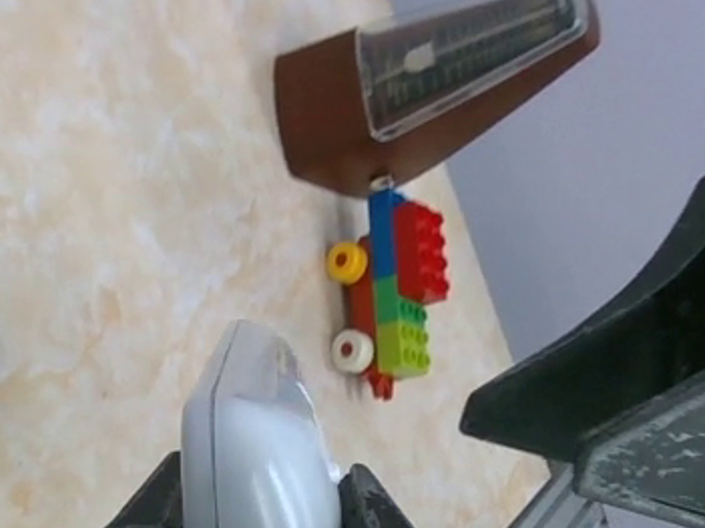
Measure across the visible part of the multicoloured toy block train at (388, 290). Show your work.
Physical span ≈ 13.8 cm
Edge pixels: (381, 183), (394, 382)
Apparent span = √((394 - 381)² + (382 - 183)²) = 199 px
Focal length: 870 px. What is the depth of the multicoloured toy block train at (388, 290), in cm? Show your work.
Distance from the camera = focal length × physical span / apparent span = 870 × 13.8 / 199 = 60.3 cm
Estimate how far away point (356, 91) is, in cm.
56.3
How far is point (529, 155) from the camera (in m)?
0.796
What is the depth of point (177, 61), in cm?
53.4
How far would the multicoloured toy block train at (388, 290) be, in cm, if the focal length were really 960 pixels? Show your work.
Distance from the camera = focal length × physical span / apparent span = 960 × 13.8 / 199 = 66.6 cm
